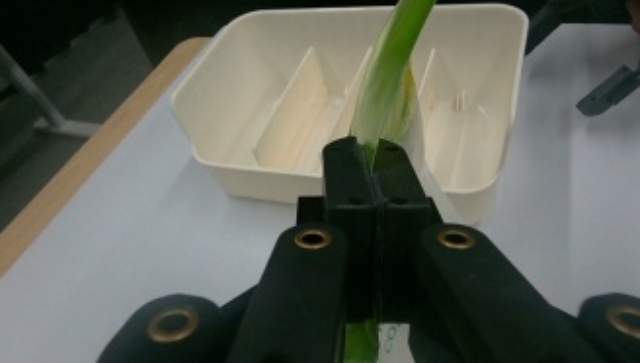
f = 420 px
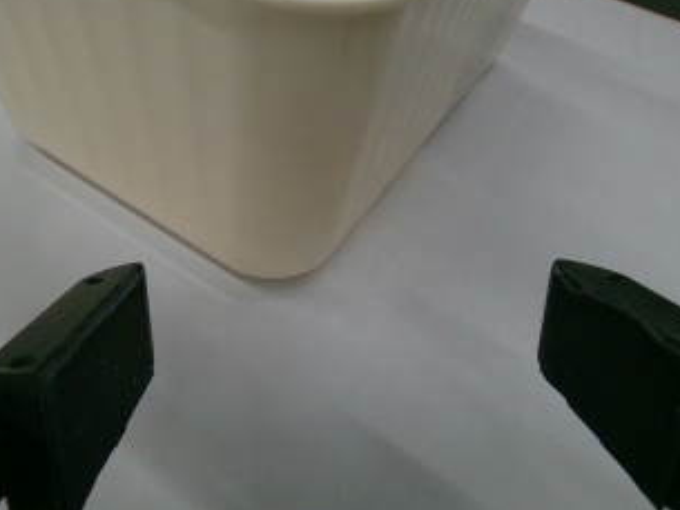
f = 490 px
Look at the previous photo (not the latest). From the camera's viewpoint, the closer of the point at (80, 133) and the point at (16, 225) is the point at (16, 225).
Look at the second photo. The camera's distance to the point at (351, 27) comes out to 80 millimetres.
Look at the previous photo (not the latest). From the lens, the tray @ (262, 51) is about 387 millimetres away.
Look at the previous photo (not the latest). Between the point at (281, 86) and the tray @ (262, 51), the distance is 38 millimetres.
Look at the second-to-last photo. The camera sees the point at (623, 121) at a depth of 329 millimetres.
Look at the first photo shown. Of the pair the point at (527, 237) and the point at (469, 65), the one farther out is the point at (469, 65).
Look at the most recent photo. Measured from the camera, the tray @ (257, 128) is 95 millimetres away.
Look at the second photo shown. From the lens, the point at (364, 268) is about 162 millimetres away.
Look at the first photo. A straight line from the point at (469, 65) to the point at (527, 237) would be 143 millimetres long.
